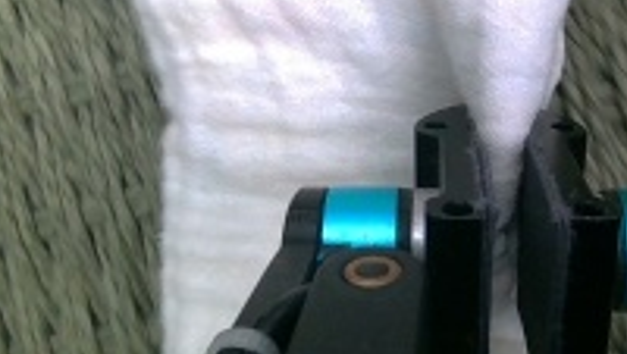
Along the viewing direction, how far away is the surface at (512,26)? 0.091 meters
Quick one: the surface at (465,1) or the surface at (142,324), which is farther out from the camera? the surface at (142,324)
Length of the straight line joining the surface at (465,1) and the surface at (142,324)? 0.099 meters
